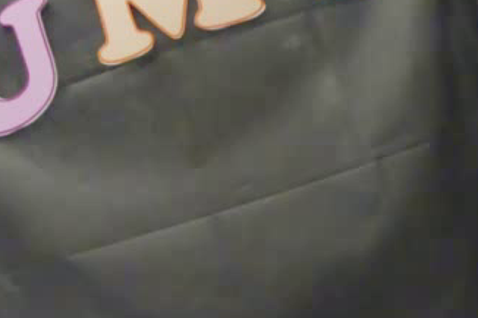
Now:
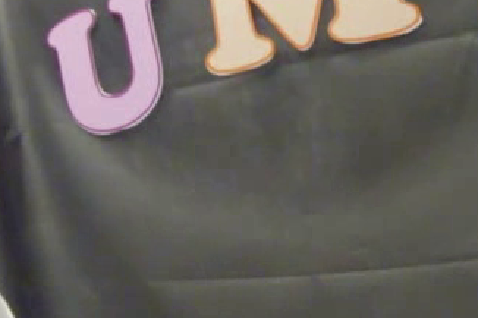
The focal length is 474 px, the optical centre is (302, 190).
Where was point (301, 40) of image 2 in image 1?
[174, 30]
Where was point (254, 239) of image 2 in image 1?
[155, 196]
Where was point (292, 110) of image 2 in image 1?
[171, 86]
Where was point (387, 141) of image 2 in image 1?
[250, 99]
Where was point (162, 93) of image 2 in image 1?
[57, 89]
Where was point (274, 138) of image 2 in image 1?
[158, 110]
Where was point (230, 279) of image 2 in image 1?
[141, 235]
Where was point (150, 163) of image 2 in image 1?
[50, 151]
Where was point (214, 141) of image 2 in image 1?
[107, 121]
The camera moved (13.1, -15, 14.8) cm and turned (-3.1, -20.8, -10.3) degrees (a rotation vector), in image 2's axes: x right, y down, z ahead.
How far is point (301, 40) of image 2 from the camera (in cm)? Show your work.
Match in image 1: (174, 30)
Lens distortion: too large to triangulate
Depth by eye ≈ 73.0 cm
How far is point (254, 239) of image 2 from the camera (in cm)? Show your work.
Match in image 1: (155, 196)
Lens distortion: too large to triangulate
Depth by eye ≈ 77.0 cm
